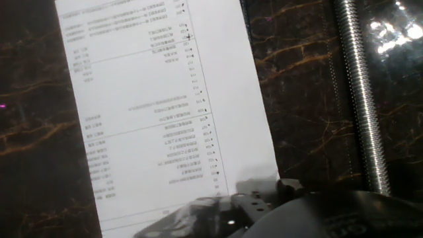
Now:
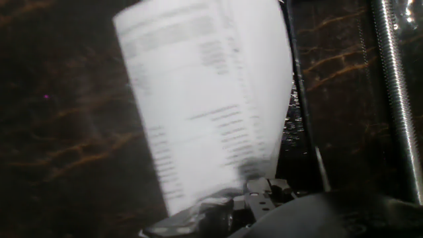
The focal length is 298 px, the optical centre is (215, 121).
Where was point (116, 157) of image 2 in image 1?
[46, 150]
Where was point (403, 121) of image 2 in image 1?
[366, 116]
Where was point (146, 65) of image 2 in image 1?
[86, 49]
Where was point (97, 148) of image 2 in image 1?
[26, 138]
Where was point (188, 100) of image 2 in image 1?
[129, 88]
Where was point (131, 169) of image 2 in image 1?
[62, 164]
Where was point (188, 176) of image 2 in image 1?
[125, 174]
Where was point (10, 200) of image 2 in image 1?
out of view
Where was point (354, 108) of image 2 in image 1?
[314, 103]
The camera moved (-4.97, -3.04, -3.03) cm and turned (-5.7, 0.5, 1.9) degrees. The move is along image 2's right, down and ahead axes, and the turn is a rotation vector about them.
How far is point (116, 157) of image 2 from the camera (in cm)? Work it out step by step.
Same point in image 1: (46, 150)
Lens distortion: small
Corrected for the turn = (46, 150) rotated by (5.7, -0.5, -1.9) degrees = (44, 126)
Disparity in x = 44 − 116 = -72 px
Pixels from centre = 44 − 215 = -171 px
Depth = (focal length × move right − pixels from centre × move ahead) ÷ disparity = (298 × (-4.97) − (-171) × (-3.03)) ÷ (-72) = (-1481.06 − 518.13) ÷ (-72) = -1999.19 ÷ (-72) = 27.8 cm
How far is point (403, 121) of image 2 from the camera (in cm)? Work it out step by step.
Same point in image 1: (366, 116)
Lens distortion: small
Corrected for the turn = (366, 116) rotated by (5.7, -0.5, -1.9) degrees = (363, 81)
Disparity in x = 363 − 403 = -40 px
Pixels from centre = 363 − 215 = 148 px
Depth = (focal length × move right − pixels from centre × move ahead) ÷ disparity = (298 × (-4.97) − 148 × (-3.03)) ÷ (-40) = (-1481.06 − (-448.44)) ÷ (-40) = -1032.62 ÷ (-40) = 25.8 cm
